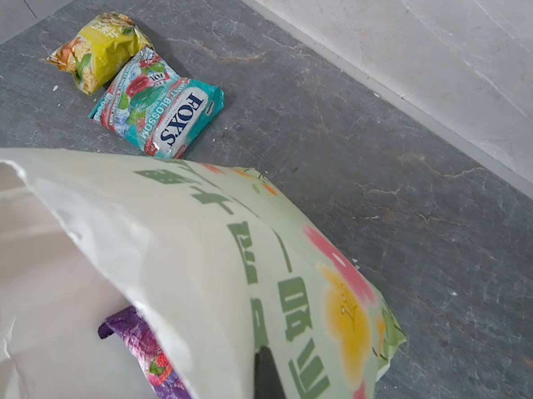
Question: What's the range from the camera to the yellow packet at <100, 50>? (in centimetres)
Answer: 41.7

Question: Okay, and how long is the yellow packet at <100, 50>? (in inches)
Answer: 4.4

